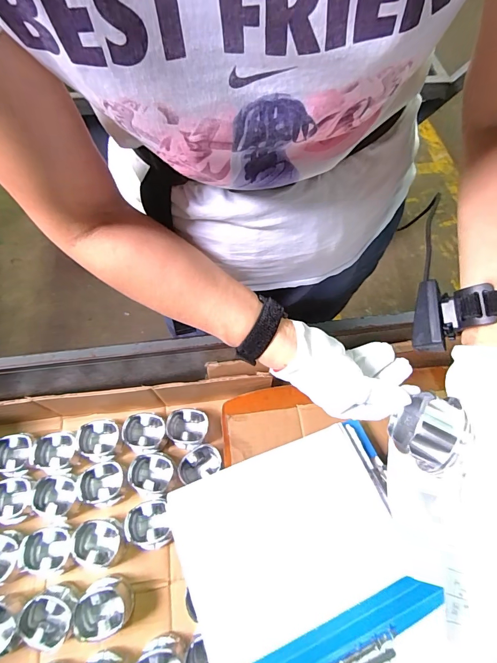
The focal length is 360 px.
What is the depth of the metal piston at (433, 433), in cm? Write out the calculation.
Edge pixels: (404, 407), (462, 455)
Real size ~ 7.2 cm
Apparent size = sqrt((462 - 404)**2 + (455 - 407)**2) = 75 px
Distance from the camera = focal length * real size / apparent size = 360 * 7.2 / 75 = 34.6 cm
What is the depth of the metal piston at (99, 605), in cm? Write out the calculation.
Edge pixels: (102, 578), (102, 640)
Real size ~ 9.3 cm
Apparent size = 640 - 578 = 62 px
Distance from the camera = focal length * real size / apparent size = 360 * 9.3 / 62 = 54.0 cm
